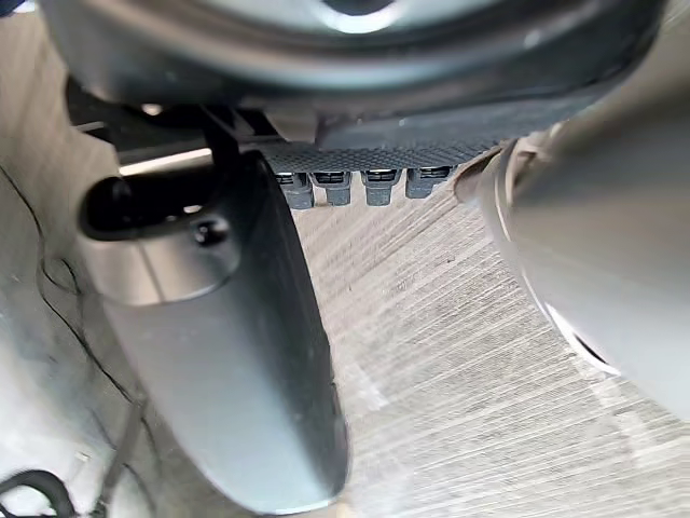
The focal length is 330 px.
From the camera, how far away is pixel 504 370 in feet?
2.101

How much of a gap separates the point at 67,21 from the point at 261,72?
0.025 metres

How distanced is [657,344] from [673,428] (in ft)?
1.909

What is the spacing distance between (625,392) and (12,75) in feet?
5.359

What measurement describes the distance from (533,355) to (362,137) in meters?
0.673

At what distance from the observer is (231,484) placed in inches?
2.83

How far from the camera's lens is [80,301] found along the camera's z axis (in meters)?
1.074

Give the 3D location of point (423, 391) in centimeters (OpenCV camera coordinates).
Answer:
(15.8, 28.2, 72.3)

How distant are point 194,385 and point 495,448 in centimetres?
81.8

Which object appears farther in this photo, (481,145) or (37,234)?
(37,234)

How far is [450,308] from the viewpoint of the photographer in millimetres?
638

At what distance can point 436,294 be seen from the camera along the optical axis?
2.094 ft

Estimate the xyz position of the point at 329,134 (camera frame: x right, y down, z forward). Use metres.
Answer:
(-0.004, -0.024, 0.060)

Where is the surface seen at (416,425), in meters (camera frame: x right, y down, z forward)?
(0.150, 0.376, 0.759)

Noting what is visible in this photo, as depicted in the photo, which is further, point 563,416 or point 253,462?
point 563,416

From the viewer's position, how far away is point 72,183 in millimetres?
910

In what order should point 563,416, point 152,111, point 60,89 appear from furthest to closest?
point 60,89 → point 563,416 → point 152,111

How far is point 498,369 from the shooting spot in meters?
0.644

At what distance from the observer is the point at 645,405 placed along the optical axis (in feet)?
1.861

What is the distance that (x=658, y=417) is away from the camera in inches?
22.21

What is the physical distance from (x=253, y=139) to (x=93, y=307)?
1.293 metres

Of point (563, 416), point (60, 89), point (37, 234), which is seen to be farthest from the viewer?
point (37, 234)
